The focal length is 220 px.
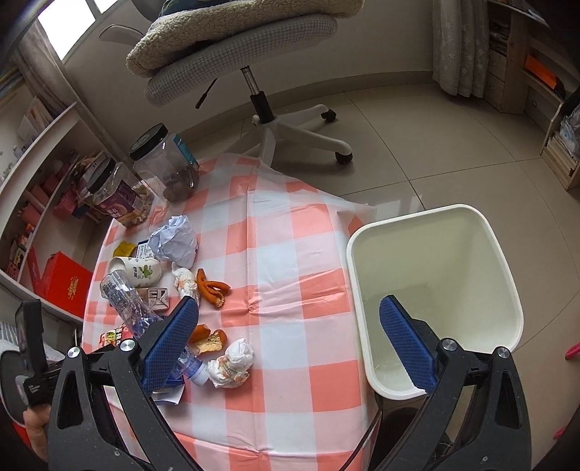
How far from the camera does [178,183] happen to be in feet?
1.358

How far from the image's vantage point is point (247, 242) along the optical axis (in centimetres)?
32.5

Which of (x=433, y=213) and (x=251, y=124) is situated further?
(x=251, y=124)

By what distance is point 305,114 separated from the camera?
0.799 m

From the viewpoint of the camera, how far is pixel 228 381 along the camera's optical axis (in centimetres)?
20.9

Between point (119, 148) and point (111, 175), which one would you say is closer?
point (111, 175)

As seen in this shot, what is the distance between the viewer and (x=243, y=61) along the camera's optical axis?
33.5cm

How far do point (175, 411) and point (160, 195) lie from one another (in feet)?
1.383

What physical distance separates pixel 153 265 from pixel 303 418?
1.072ft

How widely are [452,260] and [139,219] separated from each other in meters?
0.676

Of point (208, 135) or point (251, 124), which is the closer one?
point (251, 124)

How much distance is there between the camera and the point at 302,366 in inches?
8.68

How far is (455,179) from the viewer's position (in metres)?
0.575

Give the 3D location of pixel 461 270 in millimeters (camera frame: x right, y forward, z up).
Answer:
(306, 310, -61)

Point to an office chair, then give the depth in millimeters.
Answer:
(262, 107), 660 millimeters

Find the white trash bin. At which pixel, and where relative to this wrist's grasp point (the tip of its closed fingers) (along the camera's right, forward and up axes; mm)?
[435, 290], offset (313, 271, -79)

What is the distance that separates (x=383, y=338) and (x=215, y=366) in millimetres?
316

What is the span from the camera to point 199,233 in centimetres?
37.3

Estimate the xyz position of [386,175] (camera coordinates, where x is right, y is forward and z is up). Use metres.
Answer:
(0.310, 0.657, 0.198)
